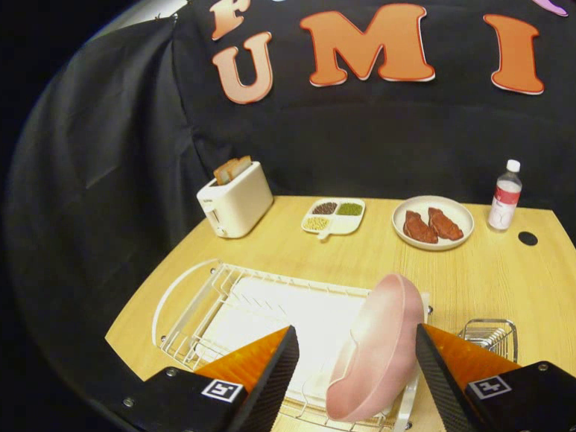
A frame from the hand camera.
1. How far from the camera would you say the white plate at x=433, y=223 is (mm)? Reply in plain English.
Around 477 mm.
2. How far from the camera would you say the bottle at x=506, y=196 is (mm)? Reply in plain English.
Around 347 mm.
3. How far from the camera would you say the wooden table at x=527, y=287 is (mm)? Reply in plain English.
Around 254 mm.
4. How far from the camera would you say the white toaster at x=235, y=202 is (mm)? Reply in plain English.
Around 608 mm.
